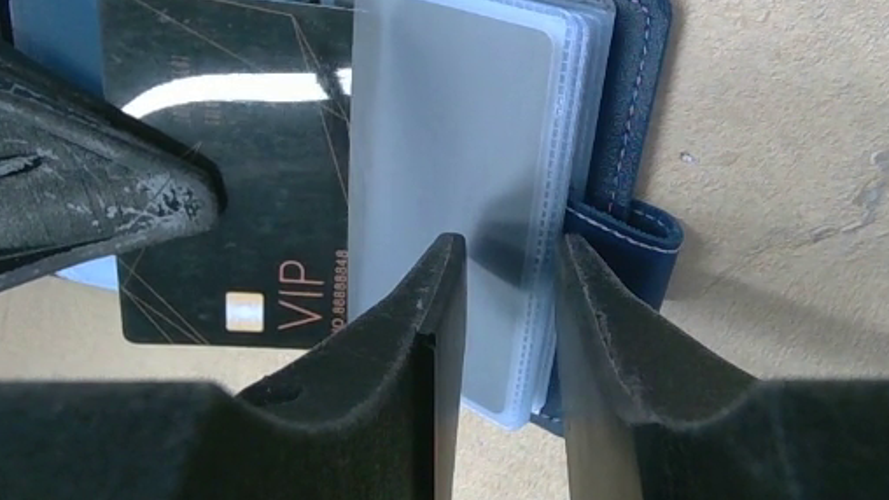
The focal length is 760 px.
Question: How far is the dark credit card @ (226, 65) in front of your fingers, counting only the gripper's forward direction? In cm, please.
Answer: 3.5 cm ahead.

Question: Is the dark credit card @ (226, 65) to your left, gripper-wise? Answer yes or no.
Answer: Yes

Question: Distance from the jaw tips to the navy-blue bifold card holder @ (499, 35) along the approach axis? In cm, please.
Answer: 2.4 cm along the approach axis.

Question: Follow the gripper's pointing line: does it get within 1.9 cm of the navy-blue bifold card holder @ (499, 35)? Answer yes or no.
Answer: No

